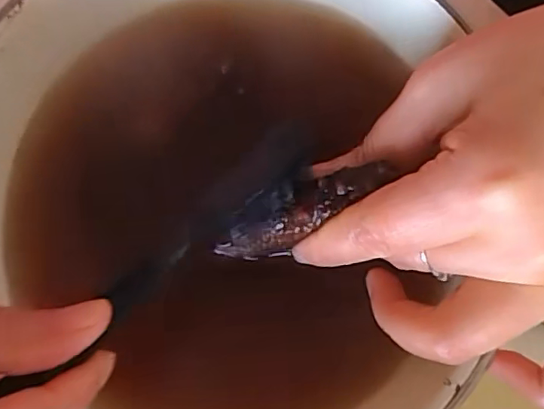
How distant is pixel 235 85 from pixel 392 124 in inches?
3.40

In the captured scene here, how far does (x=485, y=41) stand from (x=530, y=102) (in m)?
0.03

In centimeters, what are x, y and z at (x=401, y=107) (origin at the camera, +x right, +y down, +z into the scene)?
(4.2, -3.2, 17.6)

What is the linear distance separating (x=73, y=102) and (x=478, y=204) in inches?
6.58

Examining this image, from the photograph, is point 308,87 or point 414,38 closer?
point 414,38

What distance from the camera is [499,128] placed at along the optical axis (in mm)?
141

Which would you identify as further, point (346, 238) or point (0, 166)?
point (0, 166)

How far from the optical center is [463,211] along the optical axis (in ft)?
0.46

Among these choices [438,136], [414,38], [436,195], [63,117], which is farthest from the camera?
[63,117]

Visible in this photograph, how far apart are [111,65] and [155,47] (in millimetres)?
20

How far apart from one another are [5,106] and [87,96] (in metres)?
0.03

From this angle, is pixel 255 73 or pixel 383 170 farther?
pixel 255 73

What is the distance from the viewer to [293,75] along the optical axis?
240 millimetres

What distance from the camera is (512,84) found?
14.6 cm

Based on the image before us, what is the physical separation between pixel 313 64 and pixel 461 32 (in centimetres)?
7.0

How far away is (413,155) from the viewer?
17.7cm

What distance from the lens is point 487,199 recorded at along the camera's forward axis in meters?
0.14

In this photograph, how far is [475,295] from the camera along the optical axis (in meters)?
0.16

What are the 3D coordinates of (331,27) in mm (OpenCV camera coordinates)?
(26, -77, 235)

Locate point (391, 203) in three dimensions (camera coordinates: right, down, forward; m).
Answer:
(0.035, 0.000, 0.157)

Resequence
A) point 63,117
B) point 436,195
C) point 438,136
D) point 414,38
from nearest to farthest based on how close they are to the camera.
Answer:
point 436,195 → point 438,136 → point 414,38 → point 63,117

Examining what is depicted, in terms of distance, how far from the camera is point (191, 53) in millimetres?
237

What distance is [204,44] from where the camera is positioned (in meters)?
0.24
